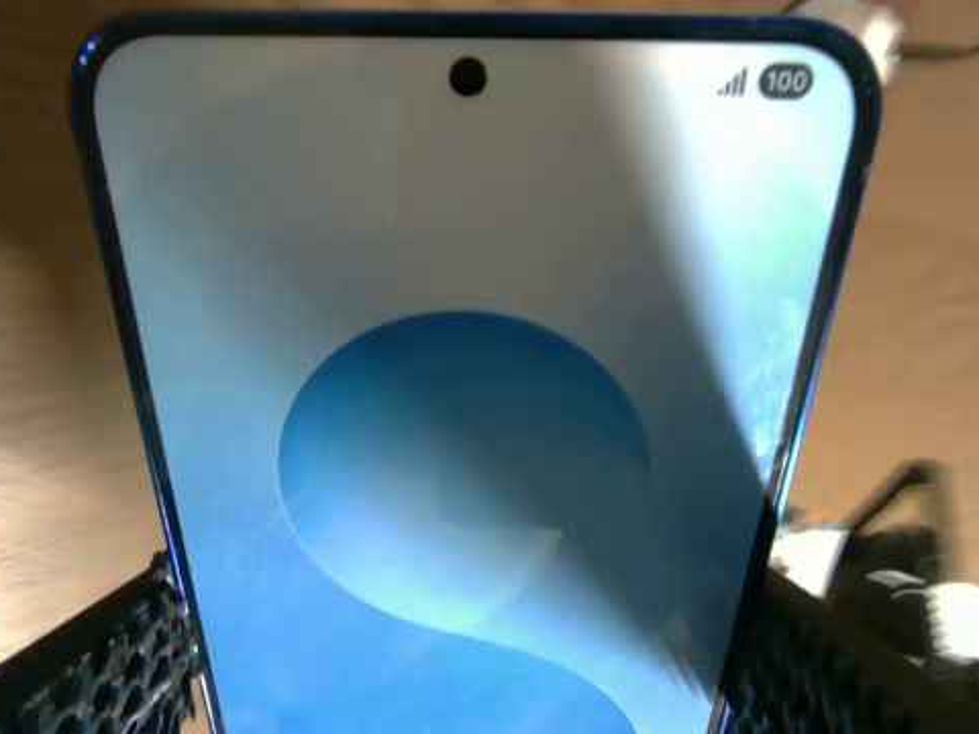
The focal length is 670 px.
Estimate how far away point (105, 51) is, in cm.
6.2
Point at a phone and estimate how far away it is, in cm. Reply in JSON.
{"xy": [474, 225], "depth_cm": 6.7}
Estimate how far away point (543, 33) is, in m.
0.060
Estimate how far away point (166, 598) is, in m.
0.091
